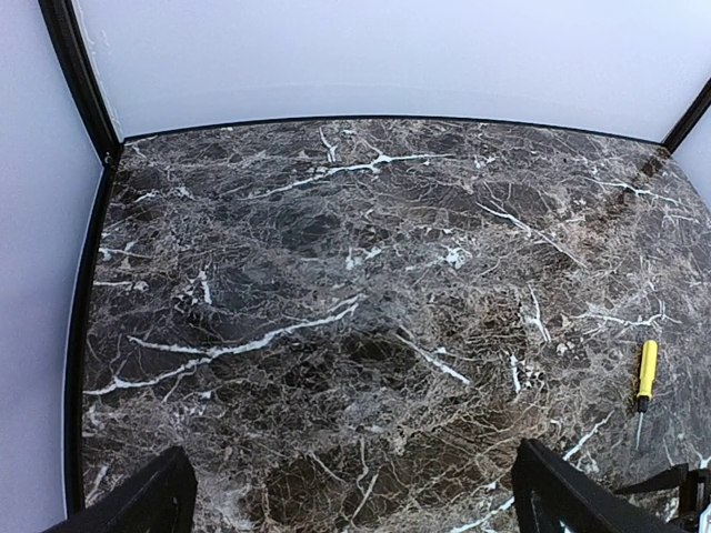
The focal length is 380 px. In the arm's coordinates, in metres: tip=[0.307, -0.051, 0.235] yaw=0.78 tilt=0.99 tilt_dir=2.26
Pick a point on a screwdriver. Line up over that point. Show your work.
Screwdriver: at (648, 369)
Spot straight below the gripper: (318, 479)
Gap right in the picture ≈ 0.382 m
Gap up in the picture ≈ 0.075 m
Picture right, in the arm's axes = (cos(yaw), sin(yaw)) = (cos(0.78), sin(0.78)) = (0.711, 0.703)
Picture up, in the arm's axes = (-sin(yaw), cos(yaw)) = (-0.703, 0.711)
Move = gap right · picture right + gap up · picture up = 0.382 · (0.711, 0.703) + 0.075 · (-0.703, 0.711) = (0.219, 0.322) m
Goal = tip + move = (0.307, -0.051) + (0.219, 0.322) = (0.526, 0.271) m
Distance to move = √(0.219² + 0.322²) = 0.389 m
Already lined up (within 0.02 m)? 0.389 ≥ 0.02, so no
